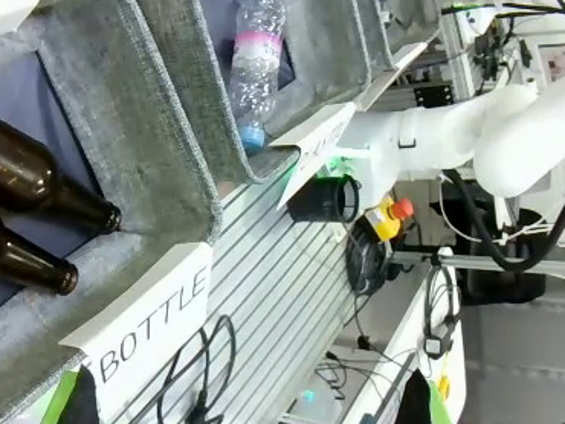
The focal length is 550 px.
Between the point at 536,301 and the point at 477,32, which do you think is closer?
the point at 477,32

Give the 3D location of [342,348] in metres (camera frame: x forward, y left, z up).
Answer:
(1.169, -0.134, -0.292)

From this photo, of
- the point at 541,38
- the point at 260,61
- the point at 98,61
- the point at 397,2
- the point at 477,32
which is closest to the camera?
the point at 98,61

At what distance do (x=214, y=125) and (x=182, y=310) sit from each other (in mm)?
163

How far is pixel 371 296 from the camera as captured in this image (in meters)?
1.27

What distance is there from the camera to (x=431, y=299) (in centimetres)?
125.9

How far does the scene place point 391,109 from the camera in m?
2.15

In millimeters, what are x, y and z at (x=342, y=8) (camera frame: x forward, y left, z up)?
(657, -79, 252)

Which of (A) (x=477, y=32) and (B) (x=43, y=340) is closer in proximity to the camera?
(B) (x=43, y=340)

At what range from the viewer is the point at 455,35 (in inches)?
73.41

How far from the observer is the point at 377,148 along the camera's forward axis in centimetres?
98.2

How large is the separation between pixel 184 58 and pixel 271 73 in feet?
0.48

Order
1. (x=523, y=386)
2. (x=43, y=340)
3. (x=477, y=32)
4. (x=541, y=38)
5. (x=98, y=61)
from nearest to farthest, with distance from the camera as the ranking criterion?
1. (x=43, y=340)
2. (x=98, y=61)
3. (x=477, y=32)
4. (x=541, y=38)
5. (x=523, y=386)

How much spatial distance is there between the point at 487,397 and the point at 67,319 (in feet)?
10.13

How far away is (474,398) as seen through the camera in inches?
118.31

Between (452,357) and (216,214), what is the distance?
3.880ft

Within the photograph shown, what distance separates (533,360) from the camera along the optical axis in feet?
9.84

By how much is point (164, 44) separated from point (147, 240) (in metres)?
0.17

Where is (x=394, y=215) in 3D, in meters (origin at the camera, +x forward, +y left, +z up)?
(1.160, -0.238, -0.006)

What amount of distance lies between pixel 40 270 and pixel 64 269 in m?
0.02

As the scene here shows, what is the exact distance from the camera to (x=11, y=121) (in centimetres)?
38.6

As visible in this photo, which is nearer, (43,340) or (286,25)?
(43,340)

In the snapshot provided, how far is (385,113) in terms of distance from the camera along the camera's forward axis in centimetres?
99.9
